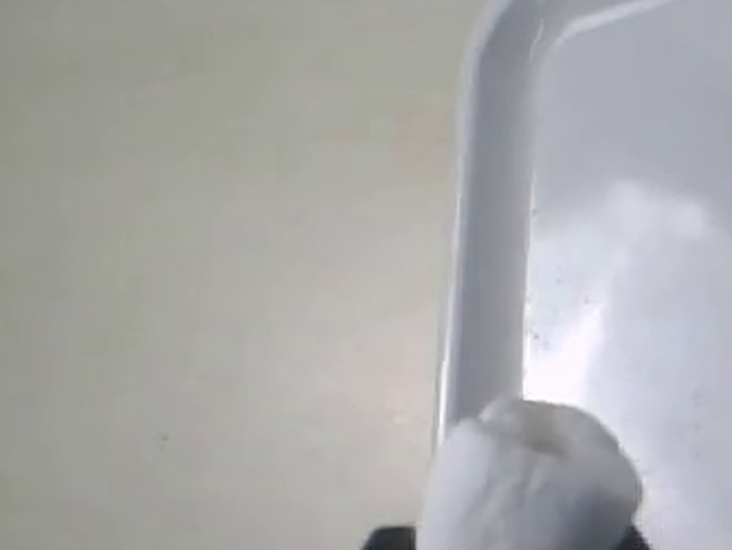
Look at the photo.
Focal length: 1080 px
Of the spot at (275, 47) and the spot at (486, 91), the camera is farther from the spot at (275, 47).
The white tray at (491, 203) lies at roughly 28.2 cm from the camera.
Depth-wise, the spot at (427, 392) exceeds the spot at (708, 84) by 4.1 cm.
Looking through the camera, the spot at (1, 199) is about 48.6 cm away.
